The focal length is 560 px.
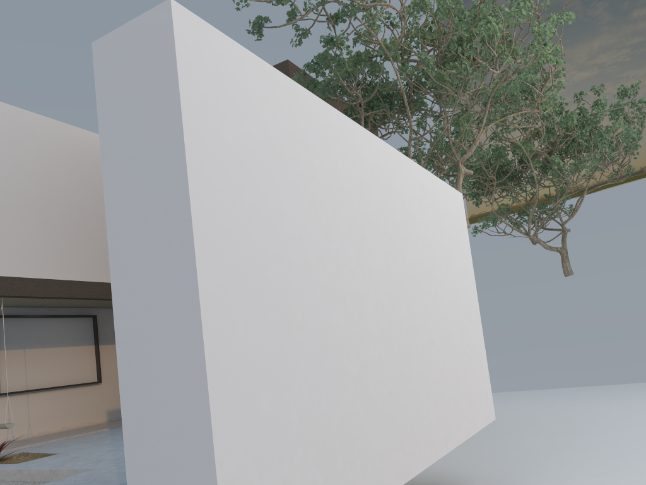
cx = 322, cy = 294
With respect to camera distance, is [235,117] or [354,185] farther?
[354,185]

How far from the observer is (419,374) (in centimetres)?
401

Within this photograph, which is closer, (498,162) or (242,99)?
(242,99)

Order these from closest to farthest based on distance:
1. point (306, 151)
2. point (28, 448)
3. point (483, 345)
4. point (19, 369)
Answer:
point (306, 151), point (483, 345), point (28, 448), point (19, 369)

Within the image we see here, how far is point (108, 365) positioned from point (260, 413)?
30.6 ft

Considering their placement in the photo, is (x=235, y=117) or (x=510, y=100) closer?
(x=235, y=117)

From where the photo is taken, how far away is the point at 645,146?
53.8ft

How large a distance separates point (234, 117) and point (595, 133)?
1143 cm

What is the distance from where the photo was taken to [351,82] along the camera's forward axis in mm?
7903

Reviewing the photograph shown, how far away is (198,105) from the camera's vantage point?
2299 millimetres

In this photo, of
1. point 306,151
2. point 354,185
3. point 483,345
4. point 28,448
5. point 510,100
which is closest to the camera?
point 306,151

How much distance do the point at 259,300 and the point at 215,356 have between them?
1.30 feet

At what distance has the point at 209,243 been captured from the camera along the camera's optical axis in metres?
2.23

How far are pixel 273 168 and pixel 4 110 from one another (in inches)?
362

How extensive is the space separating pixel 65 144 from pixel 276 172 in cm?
955

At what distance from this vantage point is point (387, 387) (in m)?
3.49

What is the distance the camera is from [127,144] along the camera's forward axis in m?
2.35

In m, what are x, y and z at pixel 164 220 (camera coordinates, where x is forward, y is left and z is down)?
(2.23, 0.64, -0.30)

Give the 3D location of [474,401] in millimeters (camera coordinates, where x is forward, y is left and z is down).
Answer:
(5100, -1389, 976)

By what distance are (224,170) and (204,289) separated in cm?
56

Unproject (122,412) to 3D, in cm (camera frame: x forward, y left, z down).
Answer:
(232, 84, 49)

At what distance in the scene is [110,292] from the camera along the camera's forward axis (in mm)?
8692

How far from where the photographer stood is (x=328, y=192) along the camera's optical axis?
3206 mm
